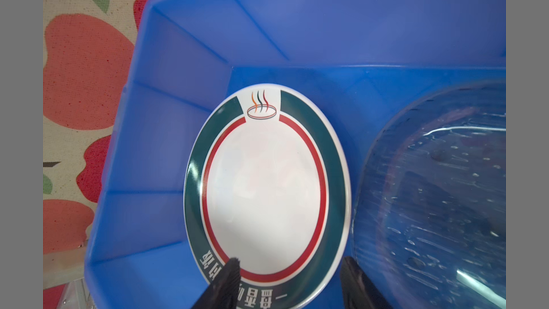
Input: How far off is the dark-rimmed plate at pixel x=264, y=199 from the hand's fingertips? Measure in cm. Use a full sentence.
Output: The distance from the fingertips to the dark-rimmed plate at pixel x=264, y=199 is 8.8 cm.
